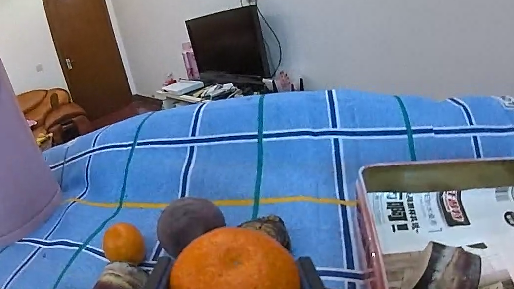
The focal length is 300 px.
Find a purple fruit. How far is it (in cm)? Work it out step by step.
Position in the image: (185, 219)
Opposite edges: (158, 239), (213, 204)
Span in the image = sqrt((213 - 158)**2 + (239 - 204)**2) = 65 px
Actual span ~ 4.8 cm
Distance = focal length * actual span / span in the image = 300 * 4.8 / 65 = 22.2 cm
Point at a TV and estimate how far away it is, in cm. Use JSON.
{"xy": [229, 43], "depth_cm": 177.0}
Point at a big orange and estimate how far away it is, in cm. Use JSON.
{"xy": [234, 281], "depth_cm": 9.1}
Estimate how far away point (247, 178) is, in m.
0.298
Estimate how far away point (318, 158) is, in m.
0.288
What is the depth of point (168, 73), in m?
3.063
